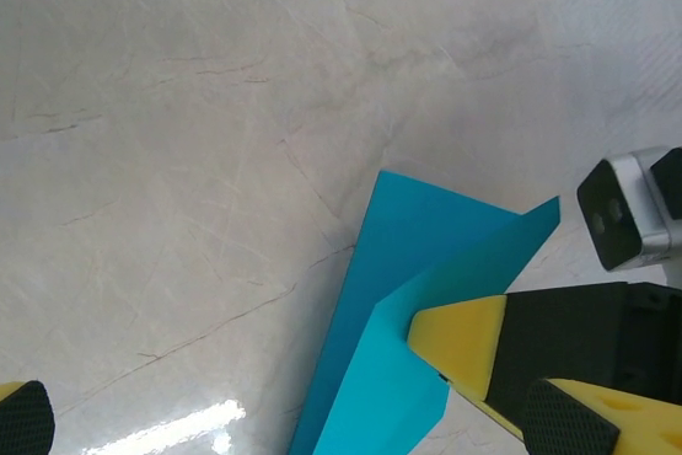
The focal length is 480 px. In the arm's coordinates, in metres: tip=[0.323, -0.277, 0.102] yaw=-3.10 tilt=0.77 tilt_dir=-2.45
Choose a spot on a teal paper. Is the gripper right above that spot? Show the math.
Teal paper: pixel (427, 241)
Going straight down, the gripper lands at: (132, 329)
Offset right in the image: about 0.120 m
Offset up in the image: about 0.025 m
Image right, in the arm's axes = (cos(yaw), sin(yaw)) = (cos(-3.10), sin(-3.10)) = (-0.999, -0.042)
Image up, in the arm's axes = (-sin(yaw), cos(yaw)) = (0.042, -0.999)
Move = offset right * image right + offset up * image up = 0.120 * (-0.999, -0.042) + 0.025 * (0.042, -0.999) = (-0.119, -0.030) m
Goal = tip + move = (0.323, -0.277) + (-0.119, -0.030) = (0.204, -0.307) m
Length of the move = sqrt((-0.119)^2 + (-0.030)^2) = 0.123 m
Lined up (within 0.02 m)? 0.123 >= 0.02, so no
